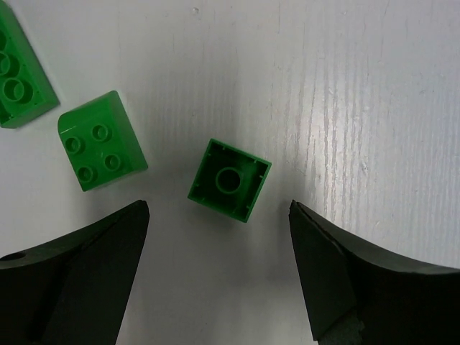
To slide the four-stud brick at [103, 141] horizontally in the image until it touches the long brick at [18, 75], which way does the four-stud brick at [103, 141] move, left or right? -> left
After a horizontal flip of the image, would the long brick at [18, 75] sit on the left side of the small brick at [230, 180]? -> no
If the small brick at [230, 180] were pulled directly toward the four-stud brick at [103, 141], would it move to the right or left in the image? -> left
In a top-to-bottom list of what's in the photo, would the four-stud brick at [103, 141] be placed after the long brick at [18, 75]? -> yes
